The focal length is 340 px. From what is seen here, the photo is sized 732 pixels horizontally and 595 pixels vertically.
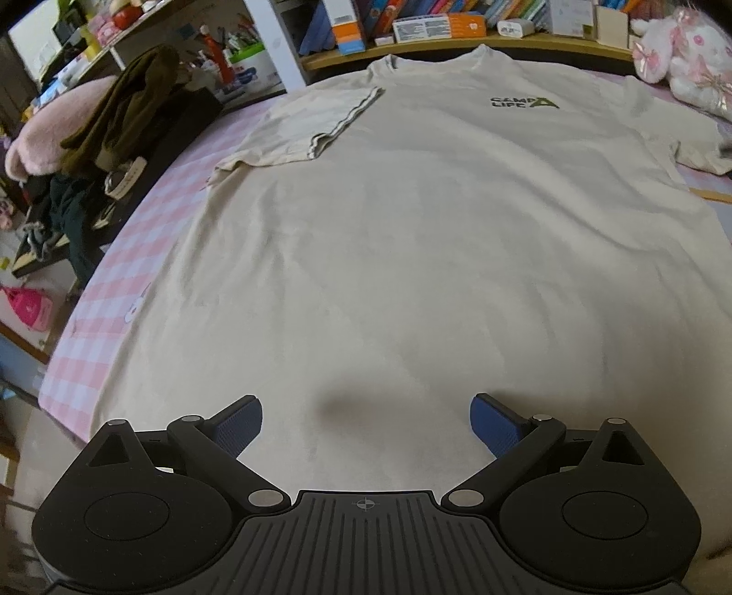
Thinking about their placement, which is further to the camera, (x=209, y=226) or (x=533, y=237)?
(x=209, y=226)

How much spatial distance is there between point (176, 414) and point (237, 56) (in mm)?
649

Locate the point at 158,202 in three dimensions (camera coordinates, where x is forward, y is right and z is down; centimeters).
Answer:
(39.8, -29.3, -15.1)

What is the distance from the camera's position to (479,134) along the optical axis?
264 millimetres

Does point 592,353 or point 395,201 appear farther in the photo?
point 395,201

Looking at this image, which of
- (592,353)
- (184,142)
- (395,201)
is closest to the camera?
(592,353)

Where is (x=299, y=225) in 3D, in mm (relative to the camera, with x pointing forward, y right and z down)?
(259, -52, -65)

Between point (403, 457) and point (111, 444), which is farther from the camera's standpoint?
point (403, 457)

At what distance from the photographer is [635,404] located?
0.122 metres

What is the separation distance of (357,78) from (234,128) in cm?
21.3

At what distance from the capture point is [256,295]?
0.229 meters

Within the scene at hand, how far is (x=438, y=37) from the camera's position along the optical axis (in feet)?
1.309

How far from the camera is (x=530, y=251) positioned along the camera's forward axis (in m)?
0.188

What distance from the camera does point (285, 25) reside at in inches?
15.65

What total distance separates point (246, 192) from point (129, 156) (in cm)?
32.8

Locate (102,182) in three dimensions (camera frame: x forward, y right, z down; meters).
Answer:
(0.442, -0.475, -0.227)

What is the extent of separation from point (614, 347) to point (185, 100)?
0.775 m

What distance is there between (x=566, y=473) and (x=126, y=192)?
607 mm

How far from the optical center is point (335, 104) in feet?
1.252

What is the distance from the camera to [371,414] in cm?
16.3

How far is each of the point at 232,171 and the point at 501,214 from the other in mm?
291

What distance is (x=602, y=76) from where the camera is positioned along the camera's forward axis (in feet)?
1.051

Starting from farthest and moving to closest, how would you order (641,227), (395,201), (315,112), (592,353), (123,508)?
(315,112), (395,201), (641,227), (592,353), (123,508)
